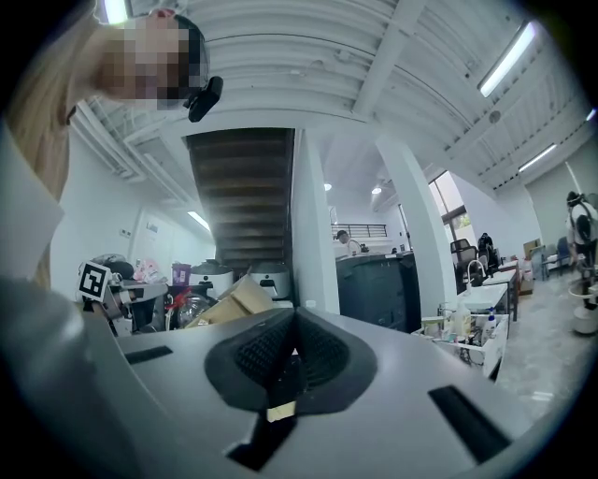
closer one (the spot at pixel [385, 214], the spot at pixel [290, 201]): the spot at pixel [290, 201]
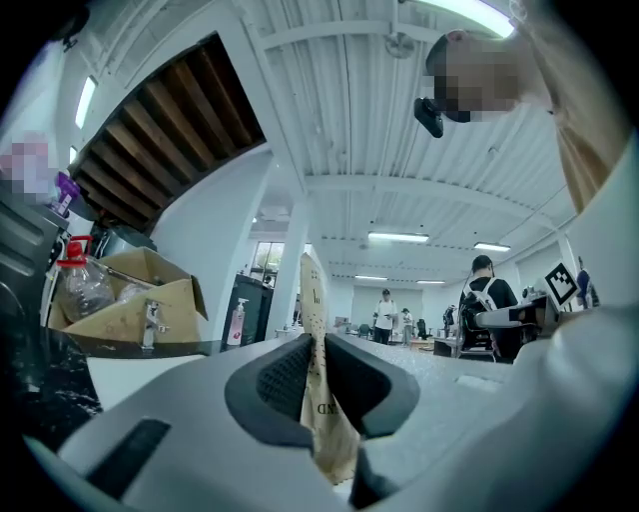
closer one (the spot at pixel [411, 168], the spot at pixel [396, 200]): the spot at pixel [411, 168]
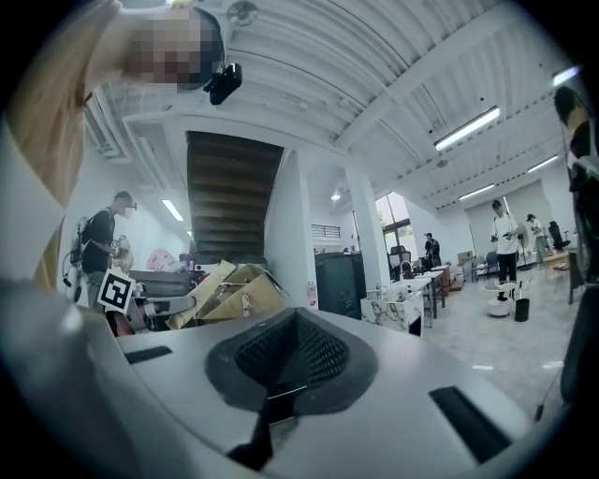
closer one (the spot at pixel [377, 304], the spot at pixel [291, 254]): the spot at pixel [377, 304]
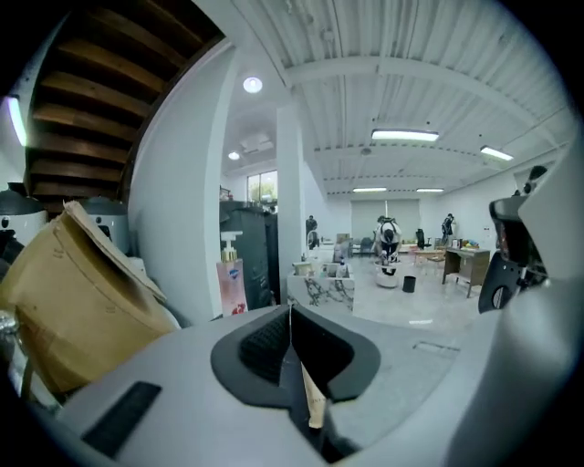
closer one (the spot at pixel [405, 202], the spot at pixel [167, 228]): the spot at pixel [167, 228]
